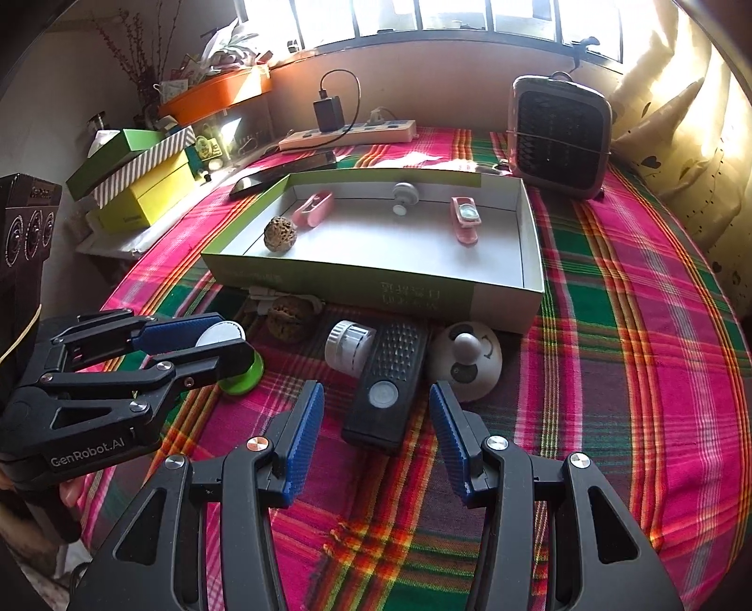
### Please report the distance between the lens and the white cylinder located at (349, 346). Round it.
Approximately 14 centimeters.

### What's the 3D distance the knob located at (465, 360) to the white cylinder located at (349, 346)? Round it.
Approximately 6 centimeters.

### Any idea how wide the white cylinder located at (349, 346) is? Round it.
Approximately 2 centimeters.

